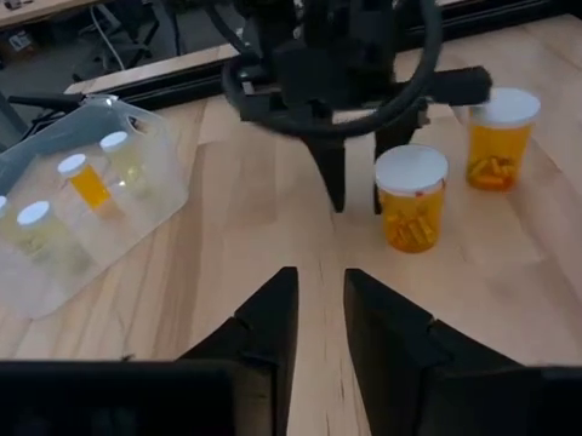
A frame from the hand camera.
> At what distance from the camera does pixel [354, 156] appear (centimetres)? Return JSON.
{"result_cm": 38.3}
> So is pixel [141, 137] further from the camera than 80 cm, would you say? Return JSON.
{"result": false}
> Depth-wise, which is further back, pixel [177, 193] or pixel [435, 280]? Return JSON.
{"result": "pixel [177, 193]"}
> What's the camera depth reading for pixel [176, 62] (centimetres)? Return JSON.
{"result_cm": 66.7}
> What's the camera's distance to pixel [119, 247] (centimetres)? Return JSON.
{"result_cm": 35.1}
> In this picture, how far from the camera is pixel [318, 63] (centimetres)? Return JSON.
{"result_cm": 22.9}
> How far is pixel [119, 247] located from pixel [176, 62] (centimetres)? Return JSON.
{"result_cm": 43.2}
